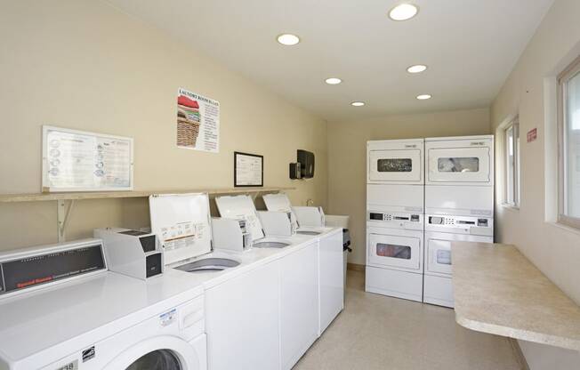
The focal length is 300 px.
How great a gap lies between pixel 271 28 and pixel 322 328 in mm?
2523

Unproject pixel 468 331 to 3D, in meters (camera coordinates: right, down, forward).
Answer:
(1.74, 1.43, 2.93)

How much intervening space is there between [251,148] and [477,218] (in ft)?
8.62

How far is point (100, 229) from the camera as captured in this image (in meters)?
1.66

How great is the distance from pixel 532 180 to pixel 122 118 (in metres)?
2.74

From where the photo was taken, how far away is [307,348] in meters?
2.51

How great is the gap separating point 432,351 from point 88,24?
3.39m

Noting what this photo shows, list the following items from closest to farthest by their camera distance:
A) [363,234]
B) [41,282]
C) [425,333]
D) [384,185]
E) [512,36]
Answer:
[41,282] < [512,36] < [425,333] < [384,185] < [363,234]

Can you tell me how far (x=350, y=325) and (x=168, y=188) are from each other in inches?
86.4

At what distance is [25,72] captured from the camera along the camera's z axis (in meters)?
1.41

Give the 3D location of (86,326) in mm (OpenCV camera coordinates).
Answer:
(-687, 480, 1016)

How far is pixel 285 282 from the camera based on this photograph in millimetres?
2150

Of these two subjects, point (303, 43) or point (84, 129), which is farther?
point (303, 43)

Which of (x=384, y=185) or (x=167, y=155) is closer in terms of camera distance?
(x=167, y=155)

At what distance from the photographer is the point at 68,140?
156 centimetres

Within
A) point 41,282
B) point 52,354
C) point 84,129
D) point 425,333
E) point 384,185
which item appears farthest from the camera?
point 384,185

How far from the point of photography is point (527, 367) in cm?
219

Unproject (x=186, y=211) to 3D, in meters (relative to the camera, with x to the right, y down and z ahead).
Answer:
(-0.70, 0.18, 2.04)

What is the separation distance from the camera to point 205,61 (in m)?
2.43

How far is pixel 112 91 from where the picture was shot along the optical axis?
69.6 inches

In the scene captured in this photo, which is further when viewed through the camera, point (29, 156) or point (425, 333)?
point (425, 333)

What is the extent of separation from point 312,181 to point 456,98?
210 centimetres

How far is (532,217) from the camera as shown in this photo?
6.92 feet
